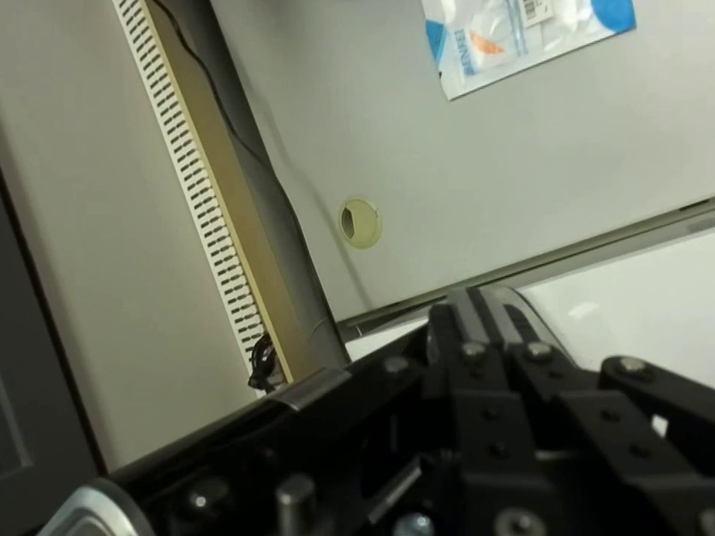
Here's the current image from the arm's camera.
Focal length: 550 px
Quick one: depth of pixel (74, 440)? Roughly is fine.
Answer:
54cm.
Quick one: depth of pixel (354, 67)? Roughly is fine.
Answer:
68cm.
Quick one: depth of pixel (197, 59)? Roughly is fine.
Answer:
69cm.
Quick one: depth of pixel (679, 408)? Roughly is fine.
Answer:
11cm.
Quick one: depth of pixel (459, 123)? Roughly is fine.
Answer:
60cm.
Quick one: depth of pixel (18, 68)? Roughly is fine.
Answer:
63cm.
